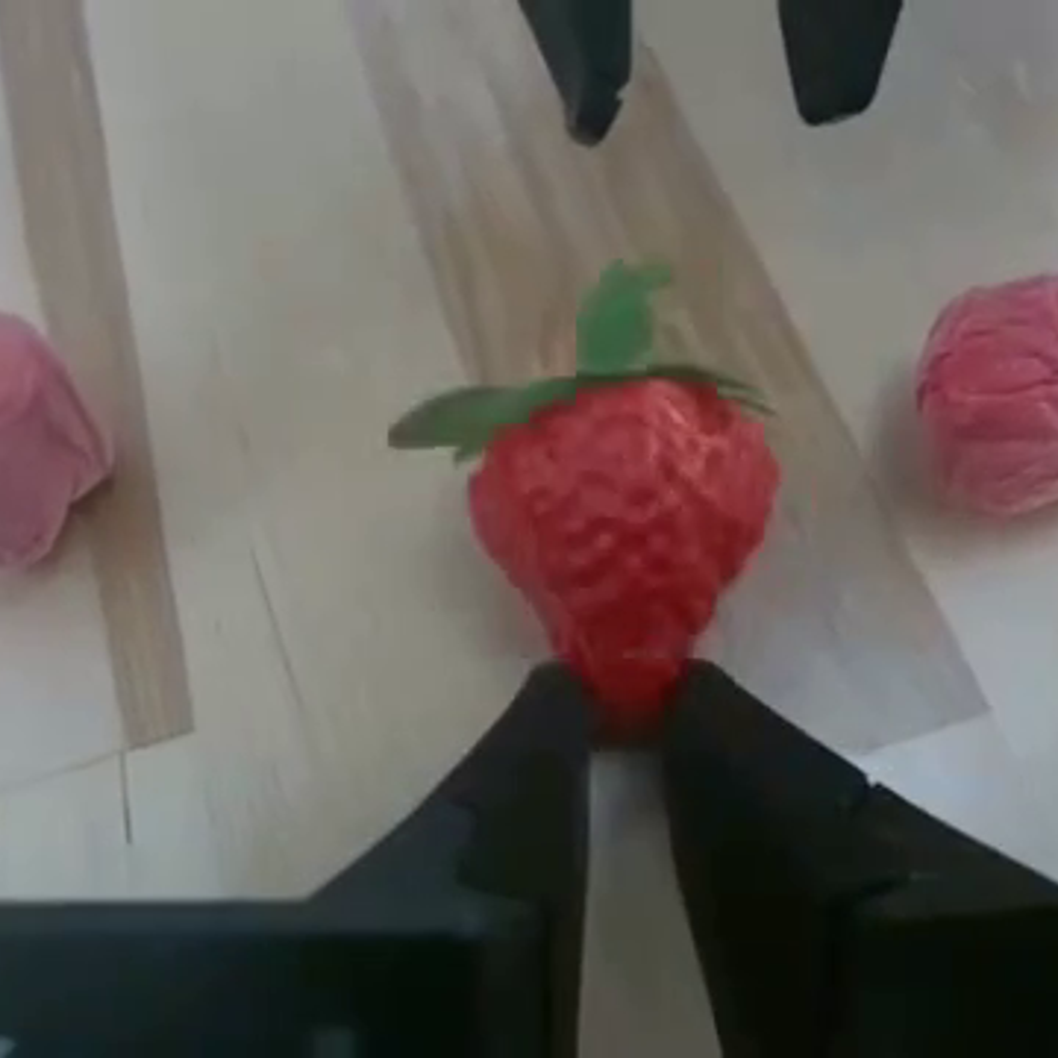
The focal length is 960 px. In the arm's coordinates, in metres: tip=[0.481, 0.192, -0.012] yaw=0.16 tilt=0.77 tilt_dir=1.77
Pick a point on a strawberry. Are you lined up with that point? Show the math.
Strawberry: pixel (624, 530)
Going straight down, the gripper lands at: (623, 694)
Gap right in the image: about 0.000 m
Gap up in the image: about 0.012 m
Image right, in the arm's axes = (cos(yaw), sin(yaw)) = (cos(0.16), sin(0.16)) = (0.987, 0.159)
Image up, in the arm's axes = (-sin(yaw), cos(yaw)) = (-0.159, 0.987)
Move = gap right * image right + gap up * image up = 0.000 * (0.987, 0.159) + 0.012 * (-0.159, 0.987) = (-0.002, 0.012) m
New position = tip + move = (0.481, 0.192) + (-0.002, 0.012) = (0.479, 0.204) m
Distance to move = sqrt((-0.002)^2 + 0.012^2) = 0.012 m
Lined up (within 0.02 m)? 0.012 < 0.02, so yes
